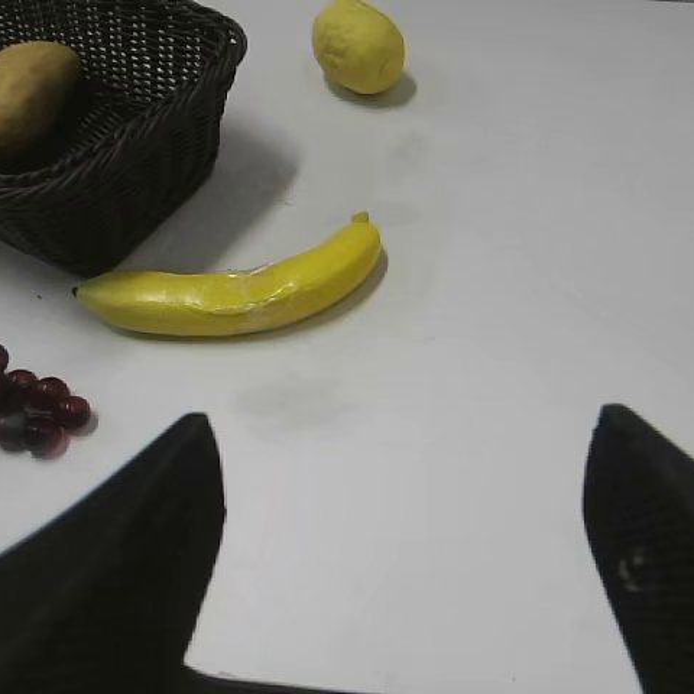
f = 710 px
1. Let me know the depth of the basket located at (153, 152). Answer in a sentence.
The depth is 377 mm.
2. Do we move right or left to line up with the basket located at (153, 152)? Tell me briefly.
Left, I think.
